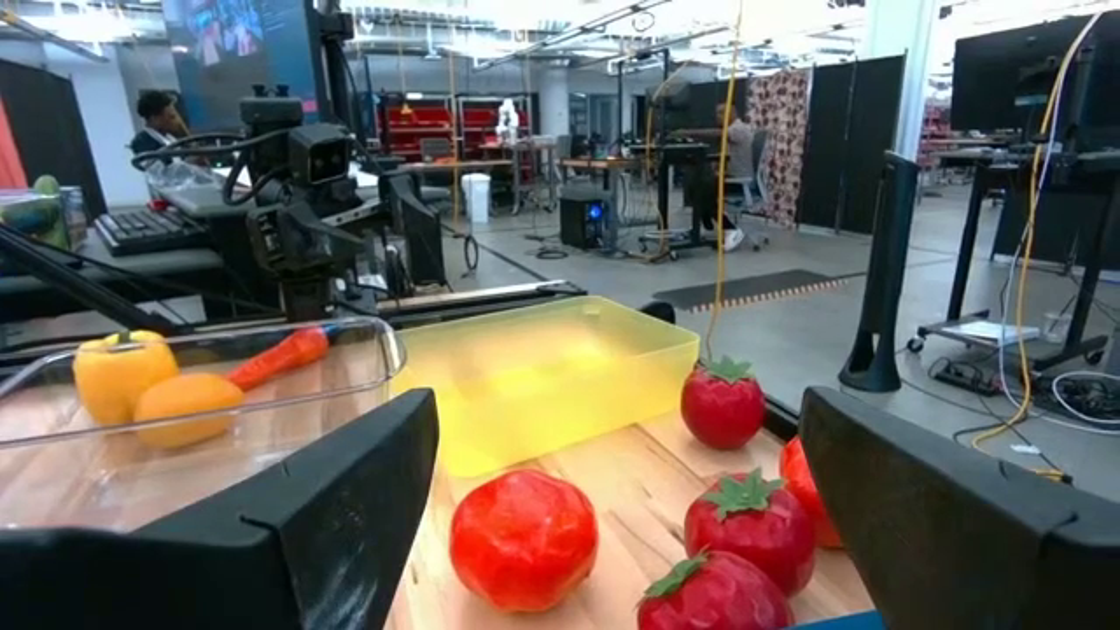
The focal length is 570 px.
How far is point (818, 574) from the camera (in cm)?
31.5
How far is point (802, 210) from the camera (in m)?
5.088
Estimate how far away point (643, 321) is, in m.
0.589
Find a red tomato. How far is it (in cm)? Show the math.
Pixel: (522, 522)
Edge pixels: (472, 590), (575, 487)
Size in the image = sqrt((575 - 472)^2 + (590 - 487)^2) = 146 px
Actual size ≈ 7.3 cm
Depth = focal length * actual size / size in the image = 570 * 7.3 / 146 = 28.5 cm
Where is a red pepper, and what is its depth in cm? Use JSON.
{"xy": [263, 368], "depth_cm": 52.4}
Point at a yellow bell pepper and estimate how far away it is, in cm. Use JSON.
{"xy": [118, 373], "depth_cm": 45.5}
